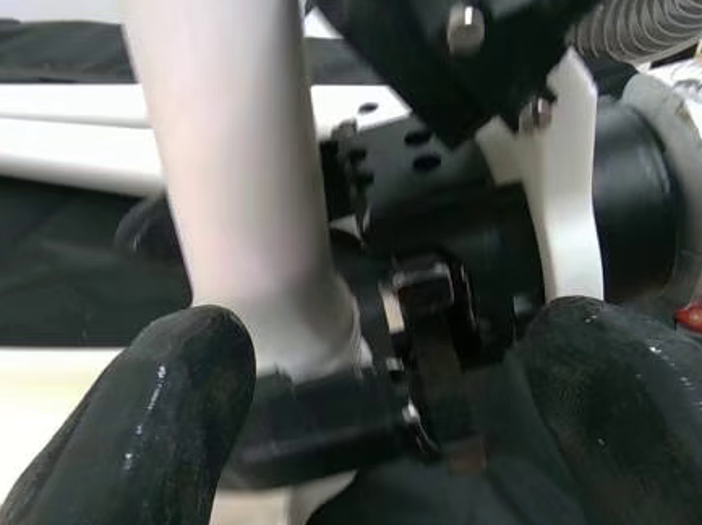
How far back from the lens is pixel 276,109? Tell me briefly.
13.0cm or so.
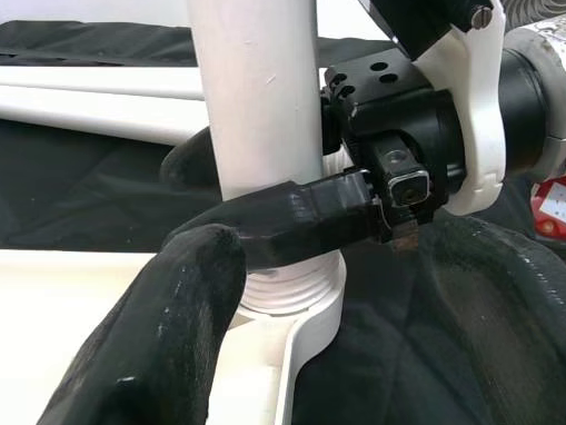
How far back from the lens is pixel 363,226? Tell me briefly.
13.6cm or so.
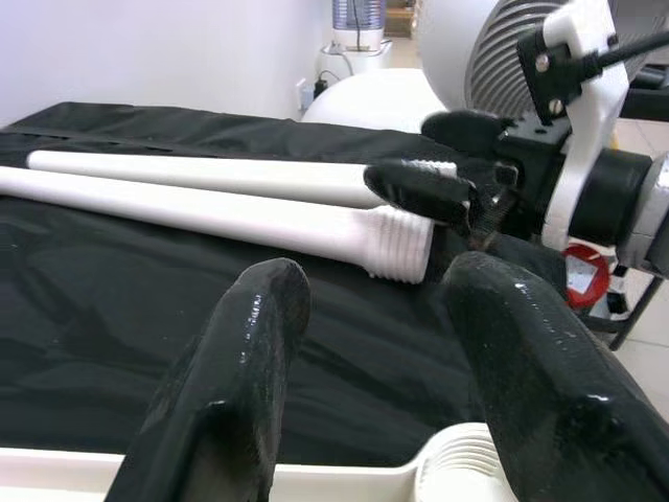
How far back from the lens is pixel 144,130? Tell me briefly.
45.2cm or so.
